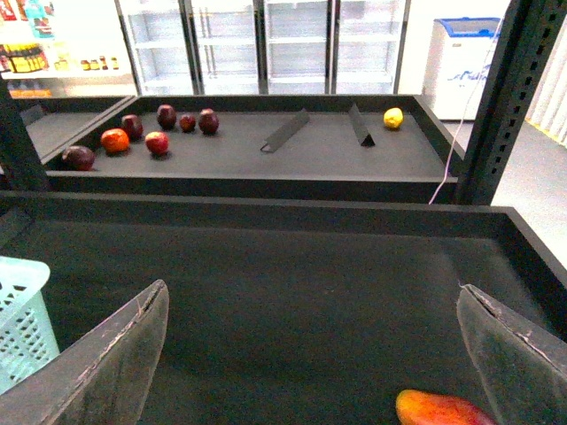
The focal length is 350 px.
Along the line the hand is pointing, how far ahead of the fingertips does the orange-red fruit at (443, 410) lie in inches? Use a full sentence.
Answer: The forward distance from the fingertips along the tool axis to the orange-red fruit at (443, 410) is 7.1 inches.
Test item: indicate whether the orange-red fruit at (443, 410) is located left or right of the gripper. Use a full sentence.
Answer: Relative to the end effector, the orange-red fruit at (443, 410) falls on the right.
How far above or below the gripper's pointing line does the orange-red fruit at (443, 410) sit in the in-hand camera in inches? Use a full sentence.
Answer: In the gripper frame, the vertical correction needed to align with the orange-red fruit at (443, 410) is 13.9 inches down.
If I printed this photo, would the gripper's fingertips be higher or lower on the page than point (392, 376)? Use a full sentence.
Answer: The gripper's fingertips are higher in the photo.
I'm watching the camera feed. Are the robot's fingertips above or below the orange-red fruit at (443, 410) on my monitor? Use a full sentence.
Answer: The robot's fingertips appear above the orange-red fruit at (443, 410) in the frame.
